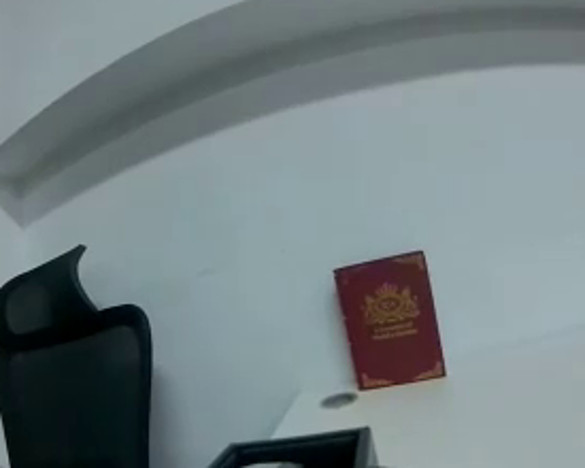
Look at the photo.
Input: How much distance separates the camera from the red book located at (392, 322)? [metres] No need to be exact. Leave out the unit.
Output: 0.50
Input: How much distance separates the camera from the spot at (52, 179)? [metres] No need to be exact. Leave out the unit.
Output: 0.81
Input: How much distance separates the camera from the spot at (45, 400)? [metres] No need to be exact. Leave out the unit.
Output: 0.54
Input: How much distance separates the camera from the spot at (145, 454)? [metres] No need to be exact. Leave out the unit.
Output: 0.46
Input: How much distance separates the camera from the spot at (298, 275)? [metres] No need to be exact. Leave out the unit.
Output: 0.62
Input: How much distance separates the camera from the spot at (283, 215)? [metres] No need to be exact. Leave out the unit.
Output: 0.64
